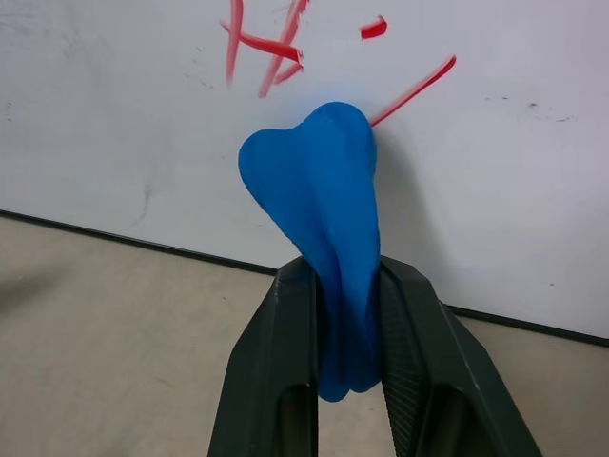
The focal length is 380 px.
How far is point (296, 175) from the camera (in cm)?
9.3
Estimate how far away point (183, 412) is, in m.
0.133
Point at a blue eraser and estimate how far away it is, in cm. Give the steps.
Pixel: (307, 173)
Opposite edges: (297, 126), (380, 358)
Size in the image = sqrt((380 - 297)**2 + (358 - 126)**2) = 246 px
Physical size ~ 5.9 cm
Distance = focal length * physical size / size in the image = 380 * 5.9 / 246 = 9.1 cm
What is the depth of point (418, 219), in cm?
12.0
